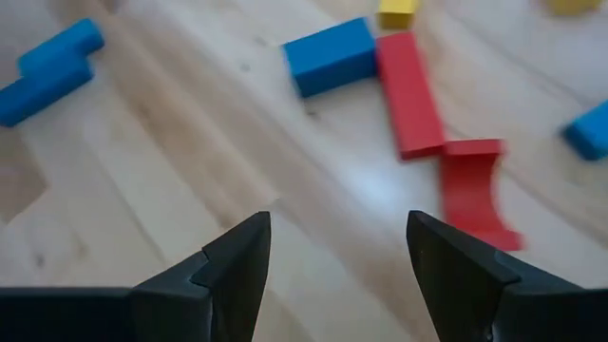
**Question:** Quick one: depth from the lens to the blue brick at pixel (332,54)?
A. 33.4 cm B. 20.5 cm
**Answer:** B

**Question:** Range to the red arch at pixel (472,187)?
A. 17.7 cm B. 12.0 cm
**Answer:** A

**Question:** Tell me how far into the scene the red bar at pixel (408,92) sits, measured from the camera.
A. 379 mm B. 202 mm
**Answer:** B

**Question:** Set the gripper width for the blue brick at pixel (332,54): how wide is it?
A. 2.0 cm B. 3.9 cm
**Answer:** B

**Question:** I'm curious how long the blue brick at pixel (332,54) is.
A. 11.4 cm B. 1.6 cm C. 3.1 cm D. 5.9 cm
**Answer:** D

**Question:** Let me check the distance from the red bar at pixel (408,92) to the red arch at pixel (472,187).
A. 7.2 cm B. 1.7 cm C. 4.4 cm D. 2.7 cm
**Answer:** A

